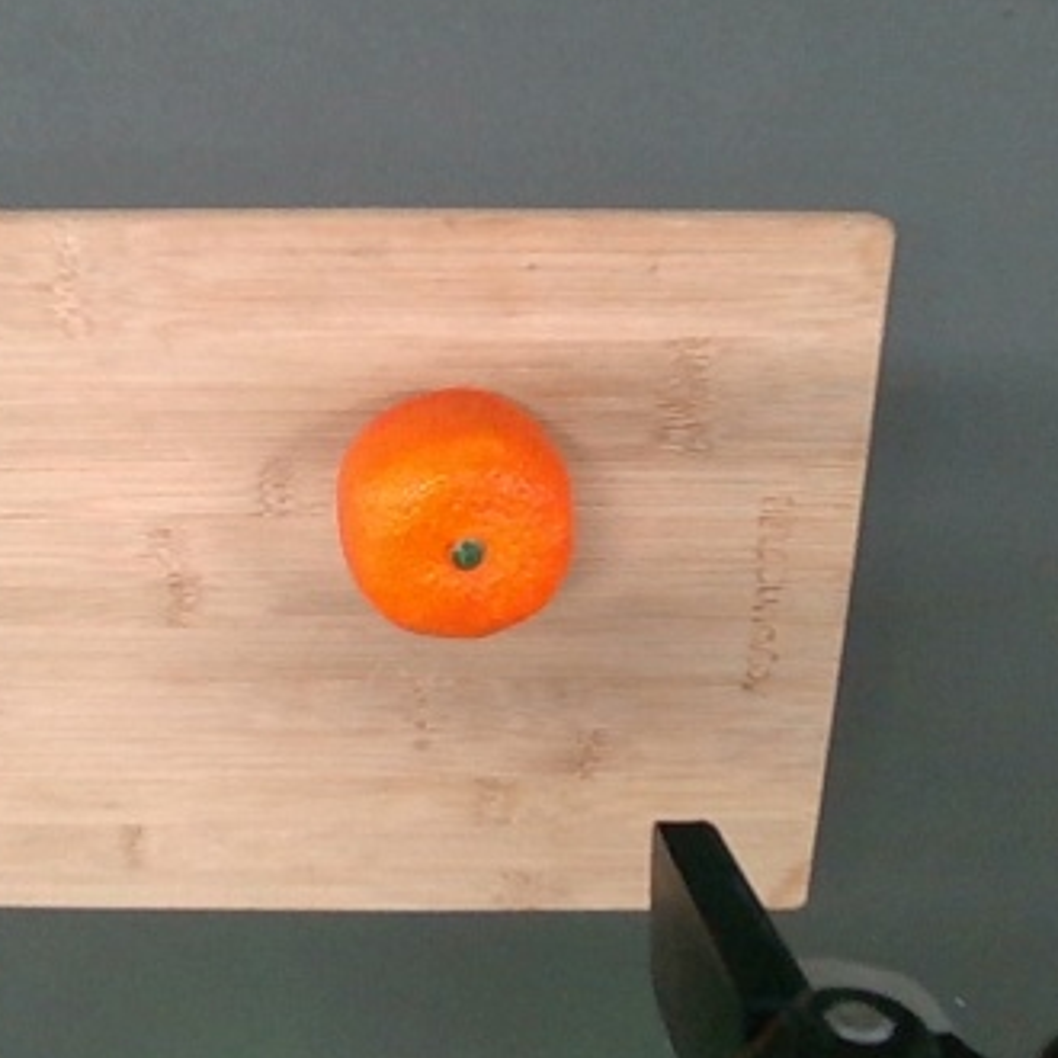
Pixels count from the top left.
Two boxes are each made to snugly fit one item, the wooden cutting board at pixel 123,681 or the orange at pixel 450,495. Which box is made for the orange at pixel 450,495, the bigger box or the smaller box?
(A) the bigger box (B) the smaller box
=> (B) the smaller box
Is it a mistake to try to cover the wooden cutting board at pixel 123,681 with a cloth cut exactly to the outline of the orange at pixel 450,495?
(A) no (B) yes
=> (B) yes
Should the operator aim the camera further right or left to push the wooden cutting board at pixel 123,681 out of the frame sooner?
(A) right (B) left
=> (A) right
